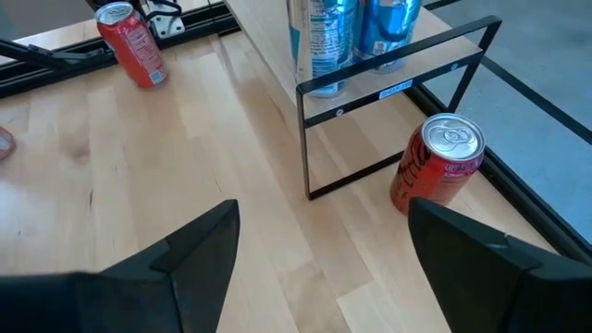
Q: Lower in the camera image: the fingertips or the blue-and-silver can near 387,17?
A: the fingertips
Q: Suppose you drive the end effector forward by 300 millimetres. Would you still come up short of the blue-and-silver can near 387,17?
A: no
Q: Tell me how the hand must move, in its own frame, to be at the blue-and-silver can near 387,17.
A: right: 65 millimetres, up: 84 millimetres, forward: 173 millimetres
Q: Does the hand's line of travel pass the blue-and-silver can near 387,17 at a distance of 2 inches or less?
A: no
